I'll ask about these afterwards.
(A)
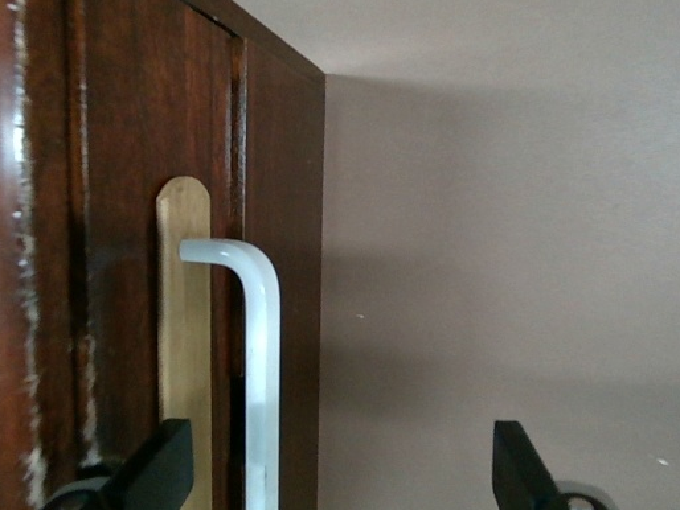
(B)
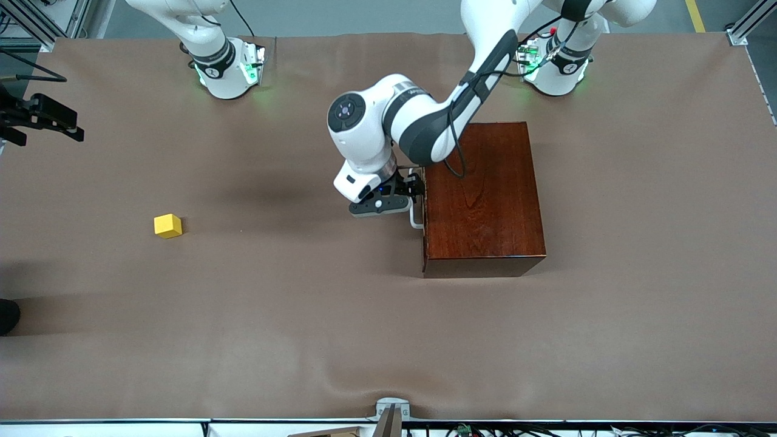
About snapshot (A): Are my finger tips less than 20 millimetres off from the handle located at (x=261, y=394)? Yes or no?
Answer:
No
